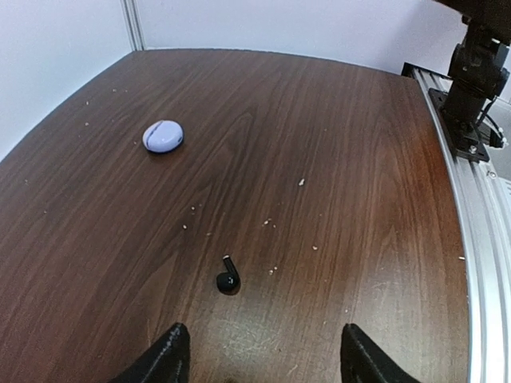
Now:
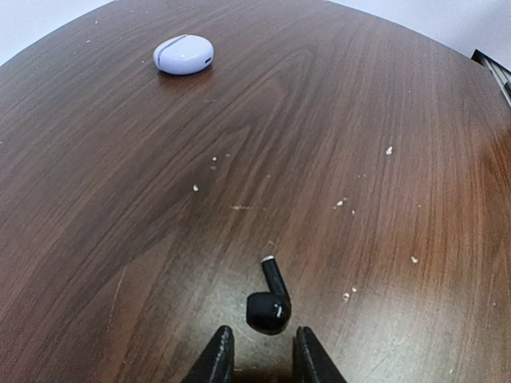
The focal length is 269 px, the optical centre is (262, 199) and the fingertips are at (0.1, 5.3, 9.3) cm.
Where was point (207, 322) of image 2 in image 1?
[199, 293]
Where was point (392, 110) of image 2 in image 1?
[308, 150]
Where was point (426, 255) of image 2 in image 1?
[324, 244]
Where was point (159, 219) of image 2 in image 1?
[167, 246]
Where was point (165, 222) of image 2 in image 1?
[171, 247]
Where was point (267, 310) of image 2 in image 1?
[226, 281]
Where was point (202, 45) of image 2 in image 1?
[174, 129]
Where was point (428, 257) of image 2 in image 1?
[325, 245]
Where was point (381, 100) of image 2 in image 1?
[300, 144]
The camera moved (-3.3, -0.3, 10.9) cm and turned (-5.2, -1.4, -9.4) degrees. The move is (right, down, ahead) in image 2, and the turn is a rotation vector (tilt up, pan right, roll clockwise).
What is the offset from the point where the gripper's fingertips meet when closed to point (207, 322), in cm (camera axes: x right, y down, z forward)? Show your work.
Match in image 1: (199, 293)
Lens distortion: significant, but it mostly cancels in the depth
Without the rotation = (199, 293) rotated by (5.2, 1.4, 9.4) degrees = (195, 255)
Parallax in y = 255 - 322 = -67 px
Pixels from centre = 255 - 199 = 56 px
Depth = (focal length × move down - pixels from centre × move ahead) / parallax = (269 × (-0.3) - 56 × 10.9) / (-67) = (-80.7 - 610.4) / (-67) = -691.1 / (-67) = 10.3 cm
Right of the camera ≈ -2.3 cm
Down from the camera ≈ 5.1 cm
From the fingertips = (right, down, depth) - fingertips = (-2.3, 5.1, 10.3) - (0.1, 5.3, 9.3) = (-2.4, -0.2, 1.0) cm
If I closed now, would that point be between the fingertips? maybe
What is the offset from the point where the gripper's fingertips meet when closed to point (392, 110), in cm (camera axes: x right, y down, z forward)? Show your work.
Match in image 1: (308, 150)
Lens distortion: too large to triangulate
Depth by eye ≈ 19.1 cm
Right of the camera ≈ 10.4 cm
Down from the camera ≈ -7.1 cm
From the fingertips = (right, down, depth) - fingertips = (10.4, -7.1, 19.1) - (0.1, 5.3, 9.3) = (10.3, -12.4, 9.8) cm
If I closed now, would that point be between the fingertips? no
